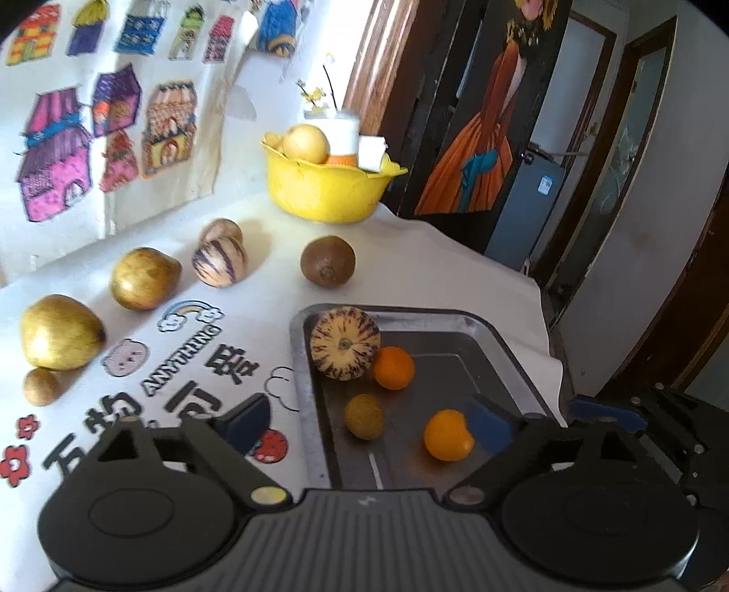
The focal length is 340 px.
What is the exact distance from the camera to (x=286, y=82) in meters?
0.416

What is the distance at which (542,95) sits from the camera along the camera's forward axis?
1027mm

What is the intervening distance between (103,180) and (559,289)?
247.7 centimetres

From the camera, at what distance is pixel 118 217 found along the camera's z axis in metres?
0.256

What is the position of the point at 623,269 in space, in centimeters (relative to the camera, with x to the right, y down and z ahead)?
(101.2, -18.3, 104.6)

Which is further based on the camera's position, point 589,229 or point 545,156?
point 589,229

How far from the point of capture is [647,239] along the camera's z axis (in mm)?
906

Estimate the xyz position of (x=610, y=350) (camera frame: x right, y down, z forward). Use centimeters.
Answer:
(86.8, 12.4, 97.7)

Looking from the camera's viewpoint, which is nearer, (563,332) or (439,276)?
(439,276)

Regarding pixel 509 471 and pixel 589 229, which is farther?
pixel 589 229

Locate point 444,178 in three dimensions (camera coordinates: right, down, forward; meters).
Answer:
(0.216, -0.390, 0.883)

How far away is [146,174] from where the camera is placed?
269 mm

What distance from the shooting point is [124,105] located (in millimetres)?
199

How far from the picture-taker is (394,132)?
1.980ft

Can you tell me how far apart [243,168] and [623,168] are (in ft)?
7.466

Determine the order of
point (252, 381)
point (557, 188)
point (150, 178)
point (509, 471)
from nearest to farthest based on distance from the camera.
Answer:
point (509, 471) → point (252, 381) → point (150, 178) → point (557, 188)

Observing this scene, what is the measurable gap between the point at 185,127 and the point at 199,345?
0.816 feet

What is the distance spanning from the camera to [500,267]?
0.524 meters

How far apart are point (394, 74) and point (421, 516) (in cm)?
58.9

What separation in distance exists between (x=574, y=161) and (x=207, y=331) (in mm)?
2409

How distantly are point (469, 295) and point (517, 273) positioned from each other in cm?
17.6

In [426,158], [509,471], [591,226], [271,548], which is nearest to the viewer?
[271,548]

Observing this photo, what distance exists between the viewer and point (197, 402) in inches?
7.74
